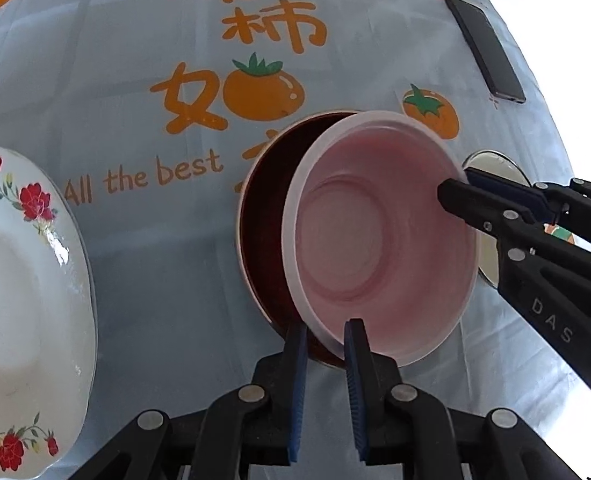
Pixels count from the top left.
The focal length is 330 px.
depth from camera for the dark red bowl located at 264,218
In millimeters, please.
About 135 millimeters

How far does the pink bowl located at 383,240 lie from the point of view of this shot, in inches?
About 7.3 inches

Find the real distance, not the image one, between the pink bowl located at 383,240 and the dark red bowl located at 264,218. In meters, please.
About 0.083 meters

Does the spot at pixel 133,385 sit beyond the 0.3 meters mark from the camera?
No

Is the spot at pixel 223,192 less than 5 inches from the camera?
No

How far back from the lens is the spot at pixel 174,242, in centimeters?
About 17.9 centimeters

